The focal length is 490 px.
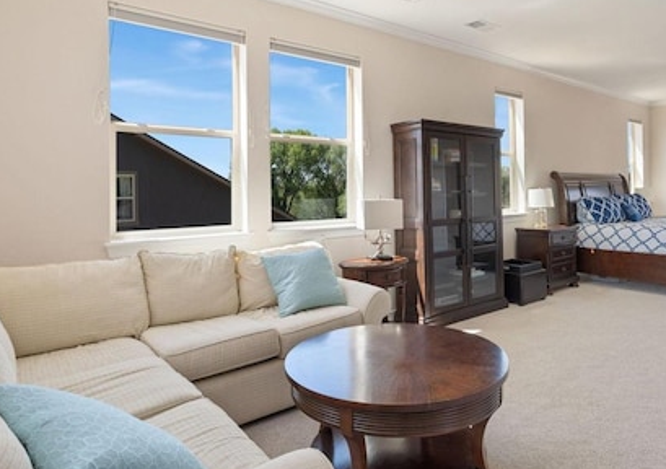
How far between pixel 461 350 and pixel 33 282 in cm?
203

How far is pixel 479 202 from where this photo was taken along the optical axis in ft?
14.8

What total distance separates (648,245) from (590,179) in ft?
4.55

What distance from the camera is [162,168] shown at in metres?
3.37

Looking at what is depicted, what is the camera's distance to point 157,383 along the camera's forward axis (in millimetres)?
2002

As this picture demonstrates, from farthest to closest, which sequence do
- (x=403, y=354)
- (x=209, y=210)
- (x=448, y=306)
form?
(x=448, y=306)
(x=209, y=210)
(x=403, y=354)

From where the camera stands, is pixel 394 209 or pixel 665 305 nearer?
pixel 394 209

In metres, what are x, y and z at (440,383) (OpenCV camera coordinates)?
(0.39, 0.54, 1.76)

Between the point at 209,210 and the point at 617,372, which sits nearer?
the point at 617,372

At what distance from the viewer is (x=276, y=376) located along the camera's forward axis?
258 centimetres

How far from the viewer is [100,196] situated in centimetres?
307

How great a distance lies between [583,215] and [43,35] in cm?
558

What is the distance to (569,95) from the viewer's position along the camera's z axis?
6.03m

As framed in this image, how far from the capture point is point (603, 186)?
6325 mm

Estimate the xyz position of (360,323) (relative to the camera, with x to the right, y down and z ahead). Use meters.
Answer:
(0.18, 0.53, 2.97)

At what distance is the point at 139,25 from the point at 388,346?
2.53 meters

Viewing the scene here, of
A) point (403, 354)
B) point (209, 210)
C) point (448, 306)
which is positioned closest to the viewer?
point (403, 354)

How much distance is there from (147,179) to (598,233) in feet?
16.0

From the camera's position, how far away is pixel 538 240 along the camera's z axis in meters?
5.22

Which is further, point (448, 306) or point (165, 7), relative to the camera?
point (448, 306)

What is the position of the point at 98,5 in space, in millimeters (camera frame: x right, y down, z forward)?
(-1353, -1341, 3003)

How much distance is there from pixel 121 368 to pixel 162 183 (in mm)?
1526

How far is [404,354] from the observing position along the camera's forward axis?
2.08 metres
